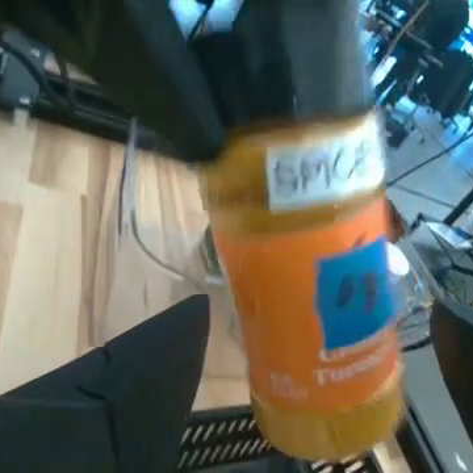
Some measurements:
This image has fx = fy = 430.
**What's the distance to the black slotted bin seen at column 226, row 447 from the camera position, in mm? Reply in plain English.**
That's 251 millimeters.

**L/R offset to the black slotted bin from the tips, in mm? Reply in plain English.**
My estimate is 47 millimeters left.

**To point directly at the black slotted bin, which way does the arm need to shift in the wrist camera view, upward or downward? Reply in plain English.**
Needs to go down.

